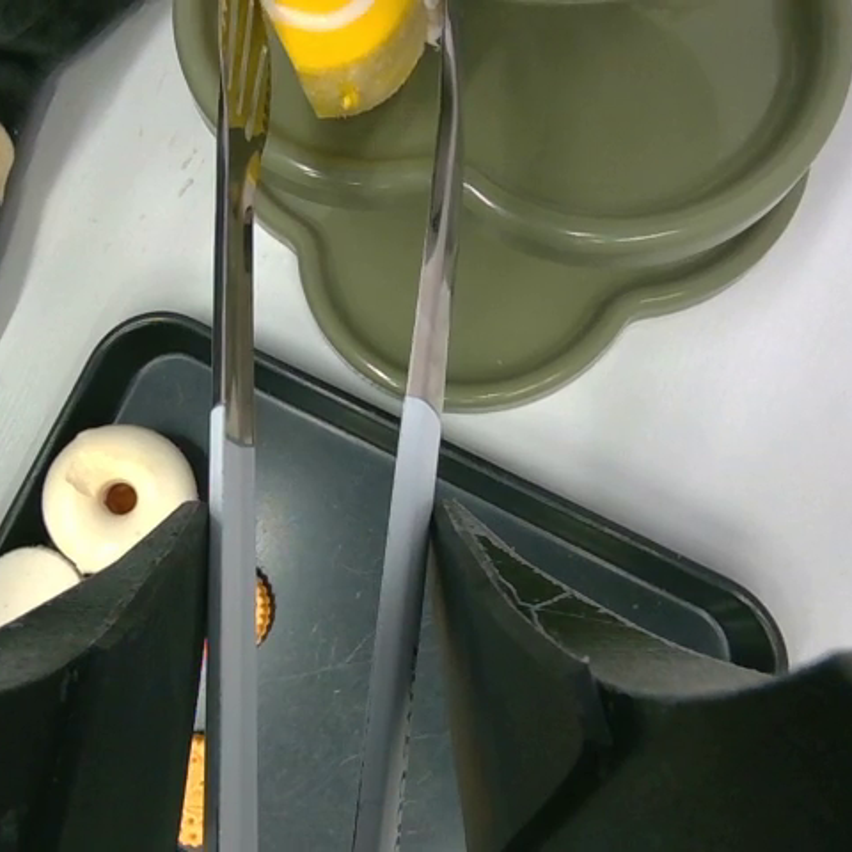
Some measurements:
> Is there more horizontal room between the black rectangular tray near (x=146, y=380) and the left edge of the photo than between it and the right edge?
No.
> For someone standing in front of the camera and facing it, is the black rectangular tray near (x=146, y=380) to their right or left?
Right.
